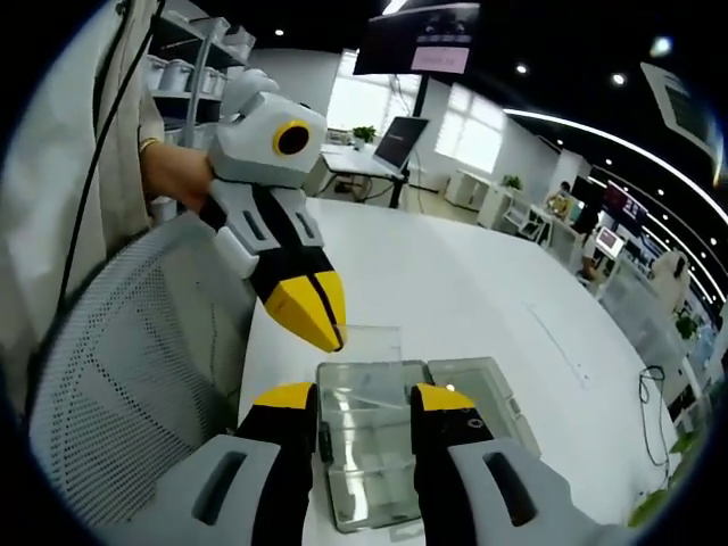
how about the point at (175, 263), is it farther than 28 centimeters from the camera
no
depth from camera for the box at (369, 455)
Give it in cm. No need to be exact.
Close to 19 centimeters.
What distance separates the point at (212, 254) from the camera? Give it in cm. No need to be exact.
That's 25 centimeters.
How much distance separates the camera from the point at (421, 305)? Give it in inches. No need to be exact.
Approximately 16 inches.
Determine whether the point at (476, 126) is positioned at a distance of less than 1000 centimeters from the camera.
yes
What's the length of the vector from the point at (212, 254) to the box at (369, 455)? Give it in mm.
About 283 millimeters, straight-line.
